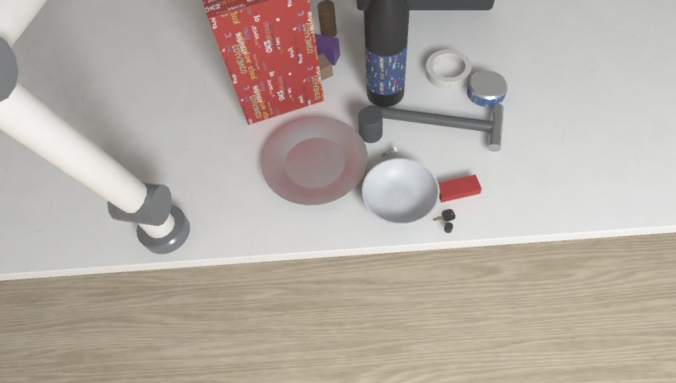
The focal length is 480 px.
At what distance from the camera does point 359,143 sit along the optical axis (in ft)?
3.400

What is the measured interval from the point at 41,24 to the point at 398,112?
1.043 meters

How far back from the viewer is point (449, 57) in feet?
3.770

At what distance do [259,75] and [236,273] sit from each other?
30.95 inches

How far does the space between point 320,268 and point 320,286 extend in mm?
59

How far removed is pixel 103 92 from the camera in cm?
119.1

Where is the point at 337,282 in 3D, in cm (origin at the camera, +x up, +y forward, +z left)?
(-29.0, 152.8, 0.1)

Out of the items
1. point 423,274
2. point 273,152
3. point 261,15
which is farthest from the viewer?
point 423,274

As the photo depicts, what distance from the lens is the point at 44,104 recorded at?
0.592 meters

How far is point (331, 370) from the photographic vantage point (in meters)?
1.395

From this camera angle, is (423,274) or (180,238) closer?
(180,238)

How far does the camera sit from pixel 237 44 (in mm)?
911

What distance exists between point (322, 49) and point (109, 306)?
107.0cm

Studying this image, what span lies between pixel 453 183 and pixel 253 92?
0.460 m

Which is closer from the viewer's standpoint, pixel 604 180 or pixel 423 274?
pixel 604 180

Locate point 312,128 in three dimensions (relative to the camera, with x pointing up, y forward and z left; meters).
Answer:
(0.139, 1.072, 0.056)

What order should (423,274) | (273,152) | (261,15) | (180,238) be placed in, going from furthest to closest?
(423,274), (273,152), (180,238), (261,15)

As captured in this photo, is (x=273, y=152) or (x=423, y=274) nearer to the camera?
(x=273, y=152)

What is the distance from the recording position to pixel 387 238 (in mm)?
935

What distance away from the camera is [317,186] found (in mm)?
1003

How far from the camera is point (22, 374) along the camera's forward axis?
1.456m

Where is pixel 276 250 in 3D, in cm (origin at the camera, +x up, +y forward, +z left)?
(-11.6, 94.0, 12.1)

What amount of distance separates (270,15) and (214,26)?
10.4 centimetres
